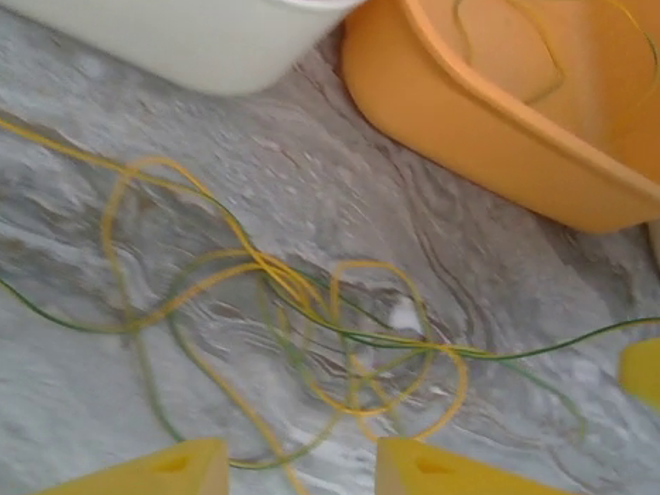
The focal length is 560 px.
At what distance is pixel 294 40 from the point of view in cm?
21.2

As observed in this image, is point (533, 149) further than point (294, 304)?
Yes

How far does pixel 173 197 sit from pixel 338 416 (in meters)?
0.113

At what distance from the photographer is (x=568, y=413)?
0.309 metres

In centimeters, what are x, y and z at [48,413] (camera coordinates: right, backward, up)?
(-9.1, -17.1, -5.4)

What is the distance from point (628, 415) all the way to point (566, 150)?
175mm

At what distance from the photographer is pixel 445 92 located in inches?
9.79

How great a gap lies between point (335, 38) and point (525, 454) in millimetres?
240

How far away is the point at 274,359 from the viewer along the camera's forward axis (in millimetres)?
222

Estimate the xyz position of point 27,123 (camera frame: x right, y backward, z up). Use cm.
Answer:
(-11.3, -20.0, 4.6)

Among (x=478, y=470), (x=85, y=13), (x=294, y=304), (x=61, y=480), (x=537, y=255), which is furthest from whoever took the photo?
(x=537, y=255)

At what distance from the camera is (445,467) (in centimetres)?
7.9

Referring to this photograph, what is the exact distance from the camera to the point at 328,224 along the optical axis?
0.860 ft

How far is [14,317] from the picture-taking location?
0.175m

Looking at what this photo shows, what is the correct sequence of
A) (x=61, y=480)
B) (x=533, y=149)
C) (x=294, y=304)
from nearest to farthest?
(x=61, y=480)
(x=294, y=304)
(x=533, y=149)

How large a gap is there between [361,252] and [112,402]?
0.132 meters

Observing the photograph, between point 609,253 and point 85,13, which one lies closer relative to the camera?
point 85,13

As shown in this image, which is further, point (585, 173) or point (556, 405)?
point (556, 405)

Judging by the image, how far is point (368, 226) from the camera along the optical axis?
0.275m

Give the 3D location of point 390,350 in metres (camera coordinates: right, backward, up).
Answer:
(0.028, -0.257, -0.047)

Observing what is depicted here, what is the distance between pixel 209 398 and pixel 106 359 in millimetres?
40

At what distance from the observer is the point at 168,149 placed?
229mm

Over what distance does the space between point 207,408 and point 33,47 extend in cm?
15.6
